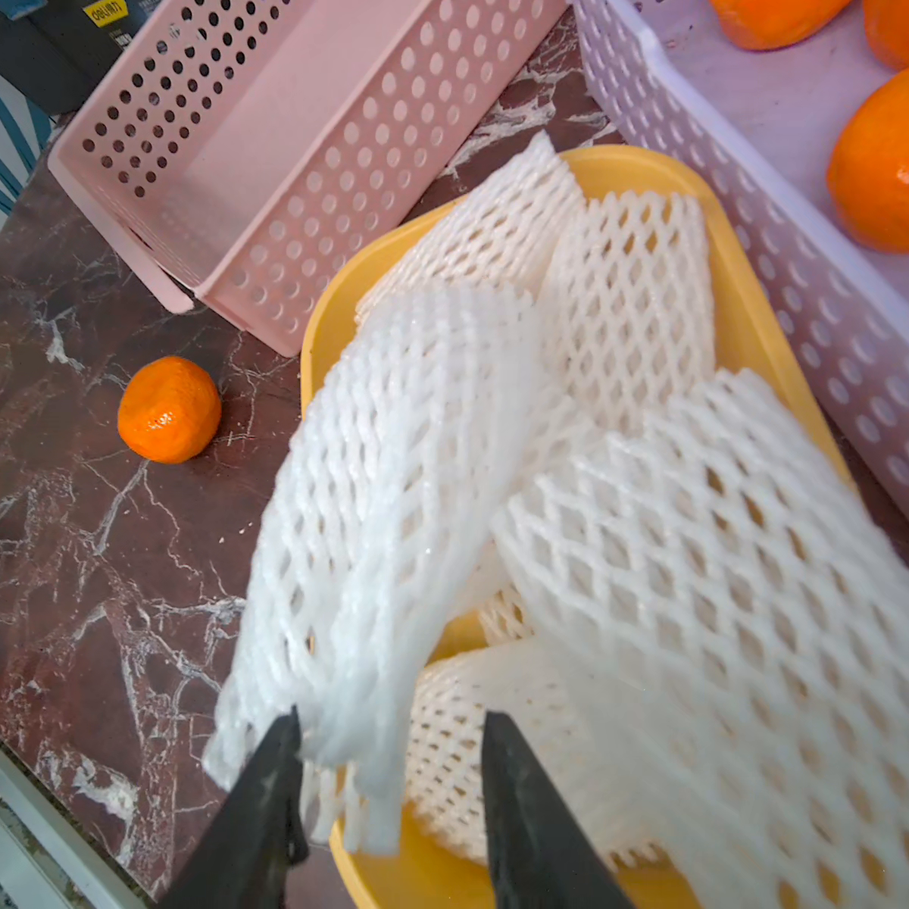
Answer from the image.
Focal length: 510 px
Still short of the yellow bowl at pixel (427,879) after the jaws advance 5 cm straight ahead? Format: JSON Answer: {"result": false}
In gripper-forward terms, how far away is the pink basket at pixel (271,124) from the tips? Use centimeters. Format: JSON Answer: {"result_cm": 40.9}
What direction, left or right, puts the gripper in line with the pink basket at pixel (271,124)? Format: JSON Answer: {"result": "left"}
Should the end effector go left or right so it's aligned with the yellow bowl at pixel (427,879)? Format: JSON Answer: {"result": "right"}
